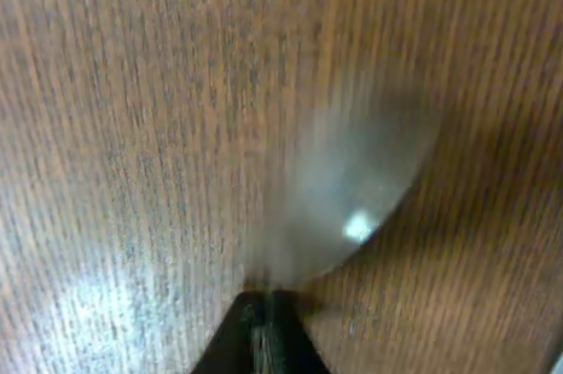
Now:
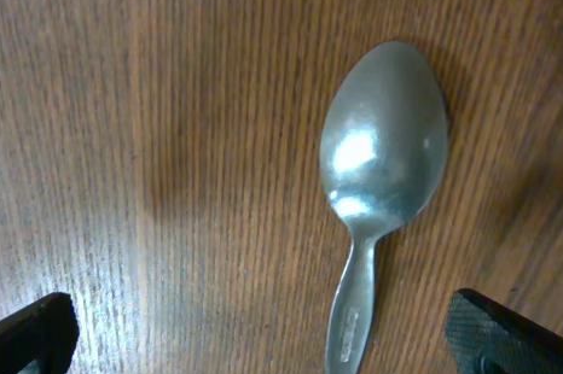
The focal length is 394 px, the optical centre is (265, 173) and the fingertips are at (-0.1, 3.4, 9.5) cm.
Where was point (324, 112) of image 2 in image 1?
out of view
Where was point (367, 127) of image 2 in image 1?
out of view
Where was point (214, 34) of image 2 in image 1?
out of view
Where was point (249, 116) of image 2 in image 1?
[476, 107]
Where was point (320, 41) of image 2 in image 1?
out of view
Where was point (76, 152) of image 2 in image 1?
[235, 164]
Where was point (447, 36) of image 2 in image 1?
out of view
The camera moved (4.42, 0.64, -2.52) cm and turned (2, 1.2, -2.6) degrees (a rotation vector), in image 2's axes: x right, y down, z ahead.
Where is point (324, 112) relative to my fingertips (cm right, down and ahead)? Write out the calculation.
In image 1: out of view, so can't triangulate
Depth by eye ≈ 10.1 cm
Right of the camera = (x − centre x) × depth ÷ focal length = (324 − 265) × 10.1 ÷ 394 = 1.5 cm
Down from the camera = (y − centre y) × depth ÷ focal length = (112 − 173) × 10.1 ÷ 394 = -1.6 cm
From the fingertips = (right, down, depth) − fingertips = (1.5, -1.6, 10.1) − (-0.1, 3.4, 9.5) = (1.6, -5.0, 0.6) cm
Would closing now pinch that exact spot? no
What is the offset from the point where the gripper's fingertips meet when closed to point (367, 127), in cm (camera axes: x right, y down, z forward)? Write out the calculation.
In image 1: out of view, so can't triangulate
Depth by eye ≈ 9.4 cm
Right of the camera = (x − centre x) × depth ÷ focal length = (367 − 265) × 9.4 ÷ 394 = 2.4 cm
Down from the camera = (y − centre y) × depth ÷ focal length = (127 − 173) × 9.4 ÷ 394 = -1.1 cm
From the fingertips = (right, down, depth) − fingertips = (2.4, -1.1, 9.4) − (-0.1, 3.4, 9.5) = (2.5, -4.5, -0.1) cm
Would closing now pinch that exact spot? no
